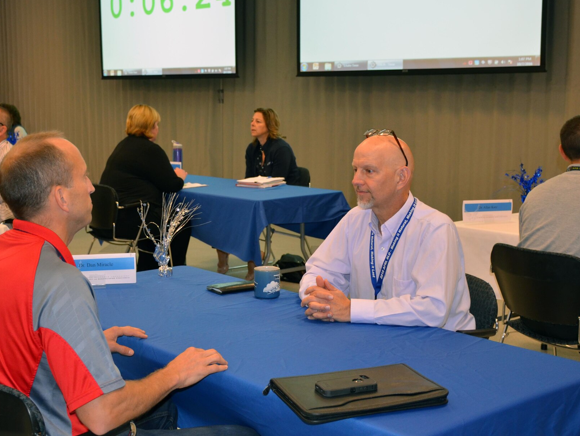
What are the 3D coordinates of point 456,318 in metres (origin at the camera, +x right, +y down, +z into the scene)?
(0.51, 0.30, 2.02)

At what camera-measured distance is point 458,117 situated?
545 centimetres

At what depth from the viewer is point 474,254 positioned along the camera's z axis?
12.2 feet

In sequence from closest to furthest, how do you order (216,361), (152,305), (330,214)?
1. (216,361)
2. (152,305)
3. (330,214)

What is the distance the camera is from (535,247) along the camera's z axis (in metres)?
2.76

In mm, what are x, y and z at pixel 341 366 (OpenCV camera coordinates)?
(116, 335, 1508)

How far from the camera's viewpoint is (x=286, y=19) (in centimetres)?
656

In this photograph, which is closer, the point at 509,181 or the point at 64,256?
the point at 64,256

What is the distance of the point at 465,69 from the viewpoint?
5.10 m

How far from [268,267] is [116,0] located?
683cm

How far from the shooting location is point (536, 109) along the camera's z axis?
497 centimetres

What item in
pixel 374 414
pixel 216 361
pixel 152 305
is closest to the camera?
pixel 374 414

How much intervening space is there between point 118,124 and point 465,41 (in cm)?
507

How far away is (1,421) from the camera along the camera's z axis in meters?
1.29

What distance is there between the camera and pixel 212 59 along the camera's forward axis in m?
7.01

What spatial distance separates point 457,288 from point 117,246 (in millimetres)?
4765

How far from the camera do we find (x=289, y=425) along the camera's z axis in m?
1.38

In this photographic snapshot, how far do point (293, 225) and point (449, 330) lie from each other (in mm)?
3369

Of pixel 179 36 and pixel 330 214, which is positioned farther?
pixel 179 36

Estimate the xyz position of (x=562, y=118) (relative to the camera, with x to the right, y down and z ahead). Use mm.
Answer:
(1997, -730, 4820)

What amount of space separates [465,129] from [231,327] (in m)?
4.06

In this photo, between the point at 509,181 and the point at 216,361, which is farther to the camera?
the point at 509,181

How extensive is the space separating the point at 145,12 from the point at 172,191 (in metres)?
3.69
